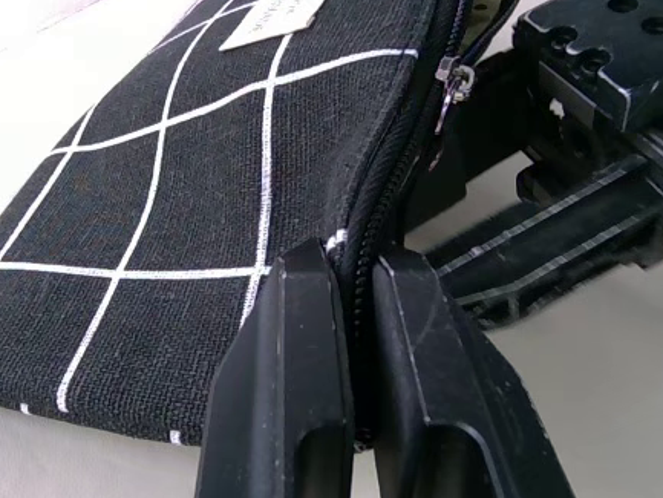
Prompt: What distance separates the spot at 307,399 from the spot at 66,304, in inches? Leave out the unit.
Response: 3.8

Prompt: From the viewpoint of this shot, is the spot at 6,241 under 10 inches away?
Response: yes

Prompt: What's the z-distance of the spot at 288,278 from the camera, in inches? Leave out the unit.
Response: 3.1

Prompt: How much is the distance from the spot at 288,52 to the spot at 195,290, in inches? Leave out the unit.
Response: 2.5

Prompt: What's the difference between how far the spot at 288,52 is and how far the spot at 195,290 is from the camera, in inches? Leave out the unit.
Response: 0.9

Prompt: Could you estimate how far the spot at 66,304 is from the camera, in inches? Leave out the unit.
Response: 5.5

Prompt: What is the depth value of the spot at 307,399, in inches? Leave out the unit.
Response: 2.4

